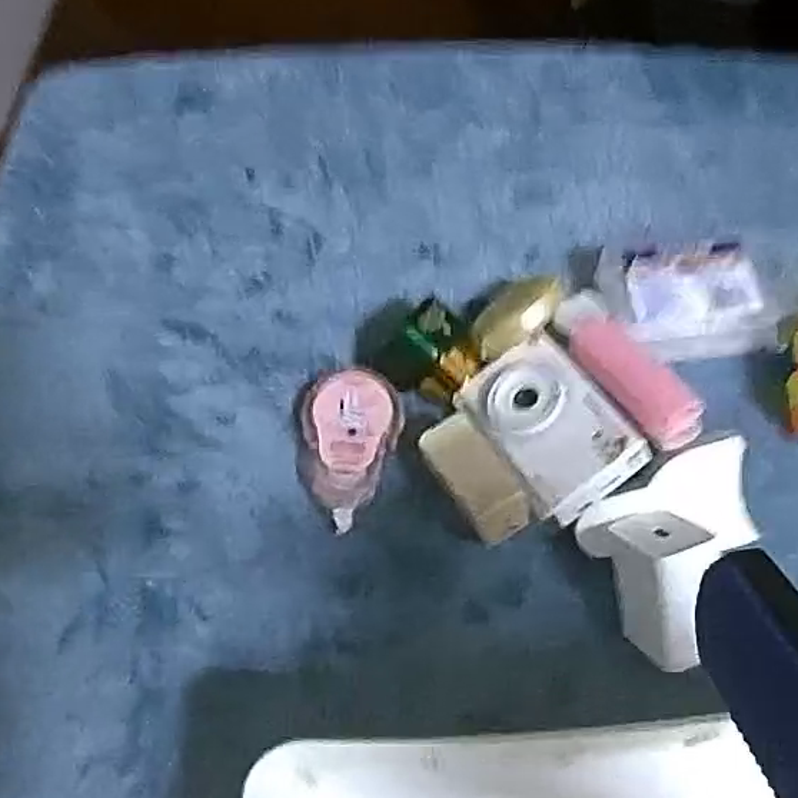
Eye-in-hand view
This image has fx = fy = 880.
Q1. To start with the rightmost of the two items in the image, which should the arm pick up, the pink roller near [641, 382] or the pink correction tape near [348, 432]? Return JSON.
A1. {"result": "the pink roller"}

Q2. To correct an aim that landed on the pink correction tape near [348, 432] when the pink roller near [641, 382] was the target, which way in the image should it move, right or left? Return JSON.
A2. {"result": "right"}

